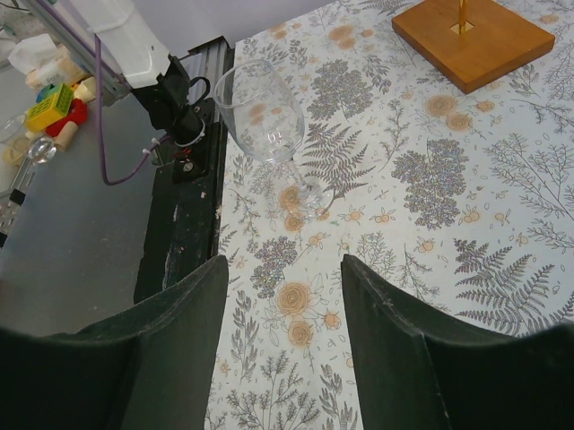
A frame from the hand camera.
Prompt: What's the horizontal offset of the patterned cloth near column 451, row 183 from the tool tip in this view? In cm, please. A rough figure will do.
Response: right: 19

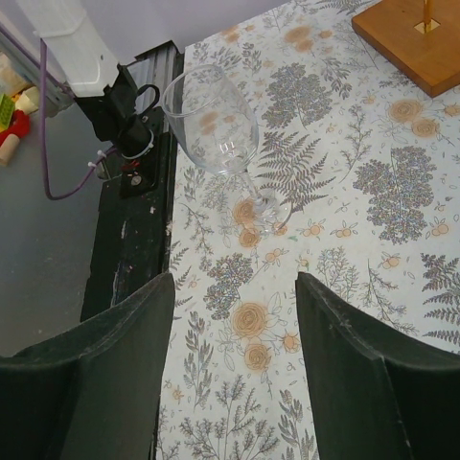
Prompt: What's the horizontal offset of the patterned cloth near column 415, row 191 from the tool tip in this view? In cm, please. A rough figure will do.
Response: right: 20

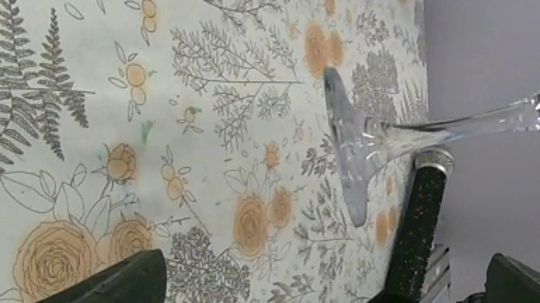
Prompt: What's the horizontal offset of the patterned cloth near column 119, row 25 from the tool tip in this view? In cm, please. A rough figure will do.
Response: left: 10

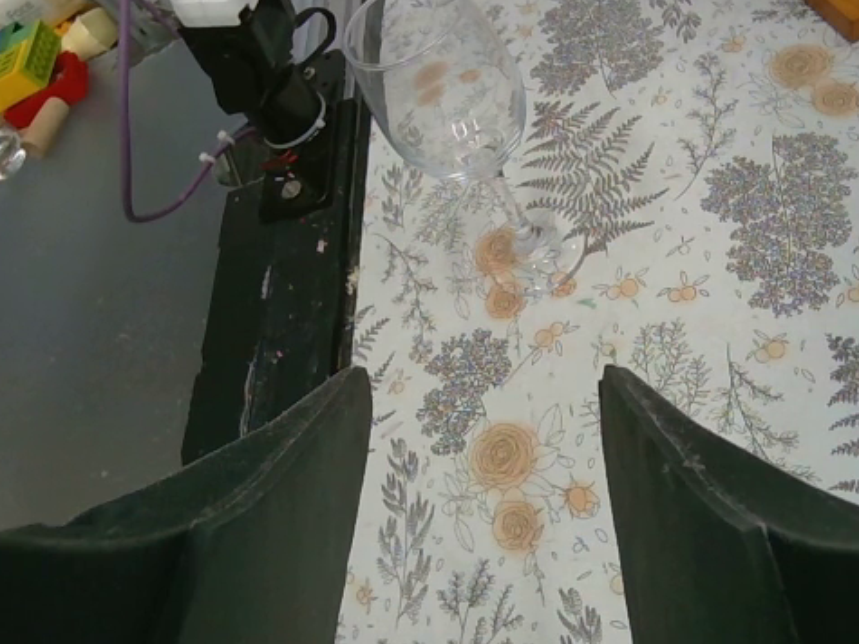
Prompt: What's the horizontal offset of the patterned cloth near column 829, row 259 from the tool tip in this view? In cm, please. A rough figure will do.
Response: right: 19

